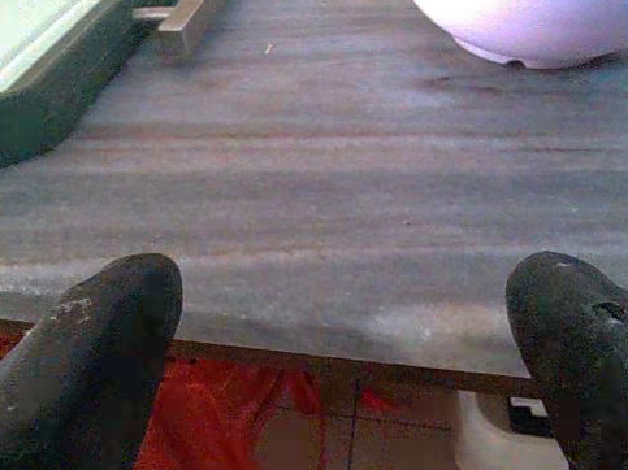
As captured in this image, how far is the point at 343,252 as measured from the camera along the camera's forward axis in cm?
14.5

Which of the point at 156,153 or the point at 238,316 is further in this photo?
the point at 156,153

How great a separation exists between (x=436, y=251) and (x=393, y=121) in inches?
2.50

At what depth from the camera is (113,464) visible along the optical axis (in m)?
0.07

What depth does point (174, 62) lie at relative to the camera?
0.738 ft

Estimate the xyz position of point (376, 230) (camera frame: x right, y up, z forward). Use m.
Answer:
(0.018, 0.001, 0.151)

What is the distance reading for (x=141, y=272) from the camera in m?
0.09

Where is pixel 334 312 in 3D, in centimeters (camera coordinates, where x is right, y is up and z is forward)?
(0.5, -2.0, 13.2)

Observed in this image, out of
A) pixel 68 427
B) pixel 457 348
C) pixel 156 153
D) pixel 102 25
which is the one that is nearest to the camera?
pixel 68 427

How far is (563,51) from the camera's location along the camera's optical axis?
18.8 centimetres

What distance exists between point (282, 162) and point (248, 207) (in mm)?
23

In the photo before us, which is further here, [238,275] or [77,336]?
[238,275]

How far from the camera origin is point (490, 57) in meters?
0.21

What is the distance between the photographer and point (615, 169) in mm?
166

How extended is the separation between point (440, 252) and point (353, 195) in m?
0.03

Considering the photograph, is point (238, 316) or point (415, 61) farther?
point (415, 61)

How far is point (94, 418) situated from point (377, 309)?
79mm

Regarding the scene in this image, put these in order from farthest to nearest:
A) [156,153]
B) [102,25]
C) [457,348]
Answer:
[102,25]
[156,153]
[457,348]

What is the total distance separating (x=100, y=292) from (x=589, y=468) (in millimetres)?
75

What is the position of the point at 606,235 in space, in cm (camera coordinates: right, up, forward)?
(8.2, 0.0, 14.7)

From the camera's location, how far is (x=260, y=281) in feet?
0.46

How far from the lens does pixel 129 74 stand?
0.720ft

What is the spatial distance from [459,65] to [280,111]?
0.08m
